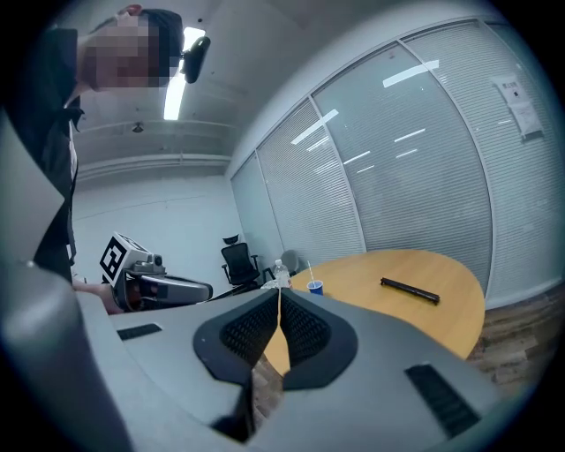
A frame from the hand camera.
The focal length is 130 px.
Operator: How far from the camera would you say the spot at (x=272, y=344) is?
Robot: The spot at (x=272, y=344) sits about 35.5 centimetres away.
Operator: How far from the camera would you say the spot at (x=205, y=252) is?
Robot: The spot at (x=205, y=252) sits about 229.2 centimetres away.
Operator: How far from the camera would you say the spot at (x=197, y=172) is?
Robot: The spot at (x=197, y=172) sits about 241.5 centimetres away.
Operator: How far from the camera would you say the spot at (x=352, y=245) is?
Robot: The spot at (x=352, y=245) sits about 117.1 centimetres away.
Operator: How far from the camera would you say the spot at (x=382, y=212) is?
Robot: The spot at (x=382, y=212) sits about 92.3 centimetres away.
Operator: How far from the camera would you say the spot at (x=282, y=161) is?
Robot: The spot at (x=282, y=161) sits about 159.5 centimetres away.
